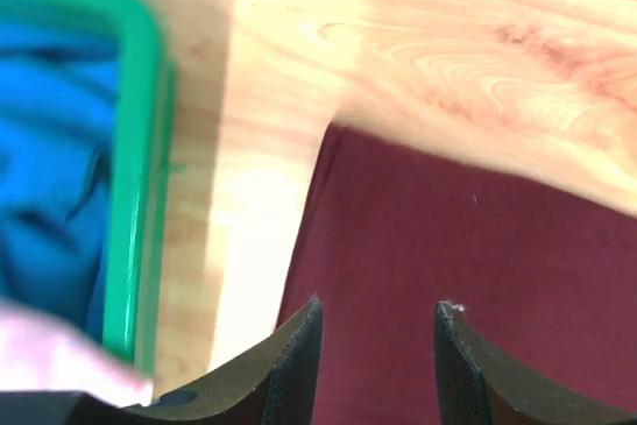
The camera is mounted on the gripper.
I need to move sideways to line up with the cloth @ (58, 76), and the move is 129 millimetres to the left.
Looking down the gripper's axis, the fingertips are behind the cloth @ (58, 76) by 89 millimetres.
